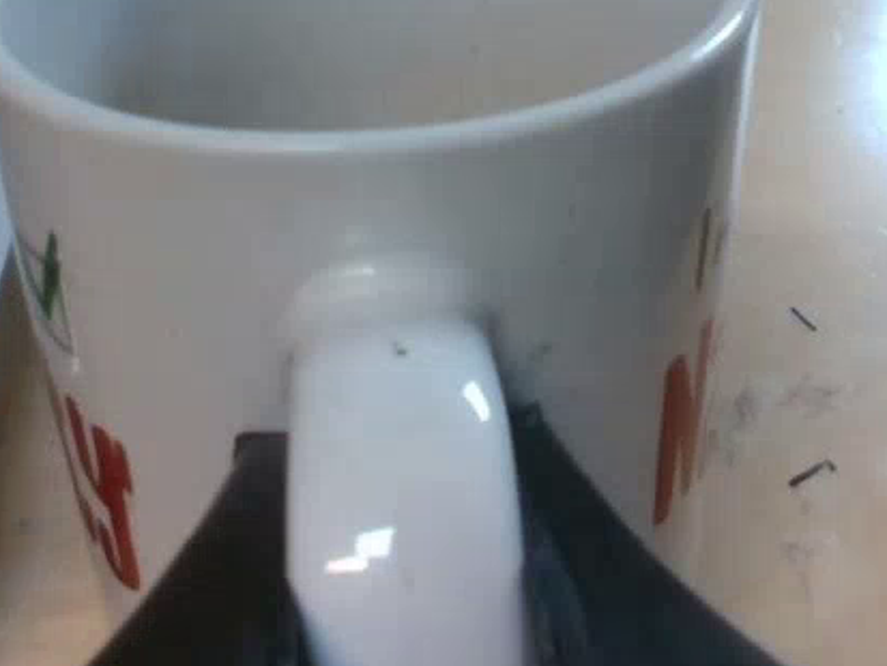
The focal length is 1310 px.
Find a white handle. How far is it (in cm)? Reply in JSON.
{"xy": [398, 480], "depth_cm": 9.2}
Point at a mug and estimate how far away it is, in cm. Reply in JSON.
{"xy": [366, 112], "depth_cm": 18.3}
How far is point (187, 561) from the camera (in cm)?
8.5
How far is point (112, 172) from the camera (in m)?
0.118
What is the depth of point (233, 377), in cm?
12.4
